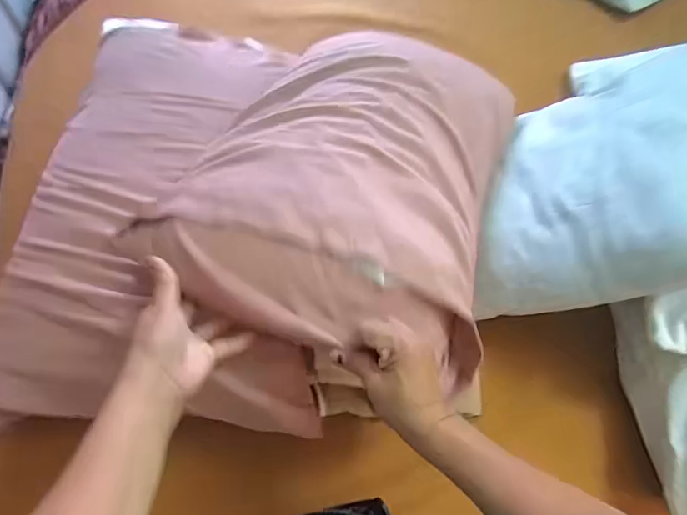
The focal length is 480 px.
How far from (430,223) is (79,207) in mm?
479

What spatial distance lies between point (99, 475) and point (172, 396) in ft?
0.269

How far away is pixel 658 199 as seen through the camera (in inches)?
21.87

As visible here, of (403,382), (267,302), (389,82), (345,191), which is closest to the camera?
(403,382)

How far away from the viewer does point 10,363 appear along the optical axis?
605 mm

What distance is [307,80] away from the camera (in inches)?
27.53

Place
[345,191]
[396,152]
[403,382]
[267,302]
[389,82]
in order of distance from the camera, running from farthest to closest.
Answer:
[389,82] > [396,152] > [345,191] > [267,302] > [403,382]

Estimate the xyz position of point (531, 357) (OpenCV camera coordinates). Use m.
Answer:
(0.271, 0.145, 0.686)

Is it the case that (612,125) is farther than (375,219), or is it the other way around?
(612,125)

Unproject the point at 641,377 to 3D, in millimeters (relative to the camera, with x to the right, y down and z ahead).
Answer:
(412, 167, 659)

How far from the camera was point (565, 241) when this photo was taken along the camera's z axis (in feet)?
2.054

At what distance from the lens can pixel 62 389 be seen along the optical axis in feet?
2.128

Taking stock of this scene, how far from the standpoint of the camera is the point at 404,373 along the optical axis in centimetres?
41.5

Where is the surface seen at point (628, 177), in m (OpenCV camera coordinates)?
(0.355, -0.099, 0.595)

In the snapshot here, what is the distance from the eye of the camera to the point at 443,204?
1.962 feet

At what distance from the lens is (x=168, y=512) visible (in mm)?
482

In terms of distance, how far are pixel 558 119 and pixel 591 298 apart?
295 mm

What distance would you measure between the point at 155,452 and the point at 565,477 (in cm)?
54.4

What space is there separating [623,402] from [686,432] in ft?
0.349

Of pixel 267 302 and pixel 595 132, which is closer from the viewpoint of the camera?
pixel 267 302

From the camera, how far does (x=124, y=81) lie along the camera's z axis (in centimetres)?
73.7

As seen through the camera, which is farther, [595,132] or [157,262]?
[595,132]

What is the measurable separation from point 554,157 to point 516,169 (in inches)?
2.22
